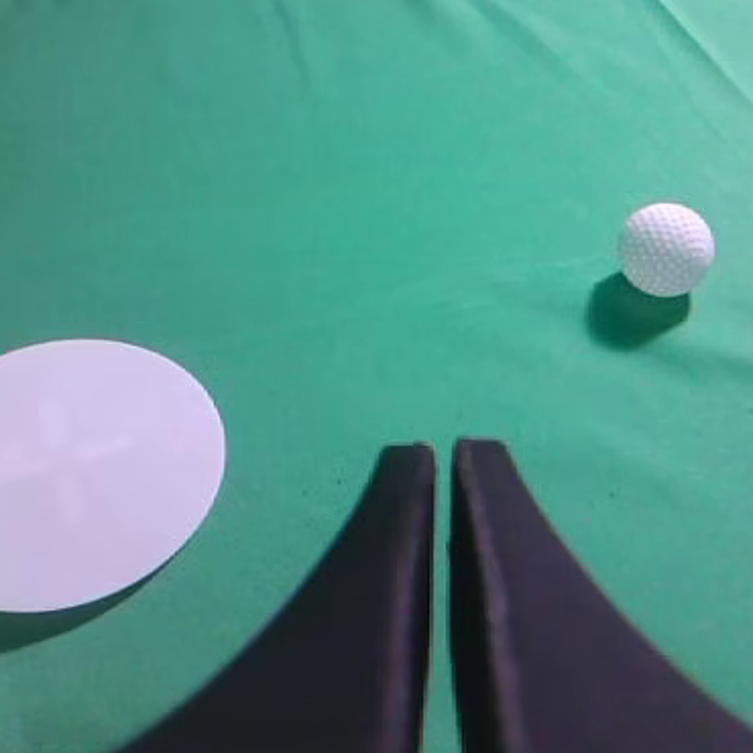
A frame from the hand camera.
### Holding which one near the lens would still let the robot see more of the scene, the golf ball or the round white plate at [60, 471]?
the golf ball

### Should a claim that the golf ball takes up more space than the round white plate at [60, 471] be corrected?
yes

